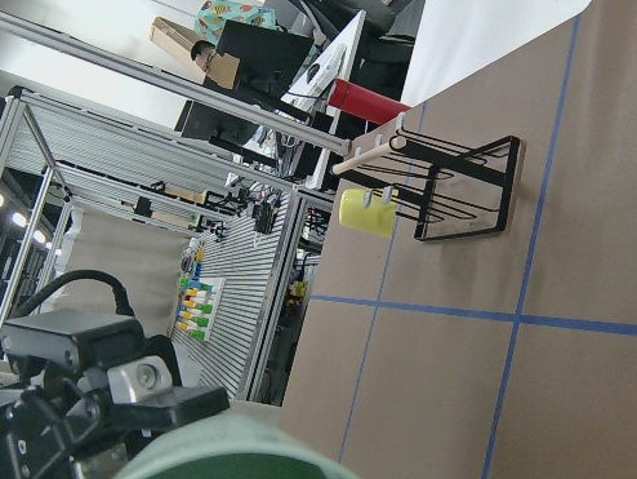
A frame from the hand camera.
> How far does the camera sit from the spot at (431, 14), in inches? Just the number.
60.0
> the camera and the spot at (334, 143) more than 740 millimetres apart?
yes
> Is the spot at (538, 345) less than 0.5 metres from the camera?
no
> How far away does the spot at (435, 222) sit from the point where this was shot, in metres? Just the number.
0.959
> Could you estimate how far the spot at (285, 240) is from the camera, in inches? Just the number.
79.9
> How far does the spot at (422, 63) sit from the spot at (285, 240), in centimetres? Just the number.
79.3
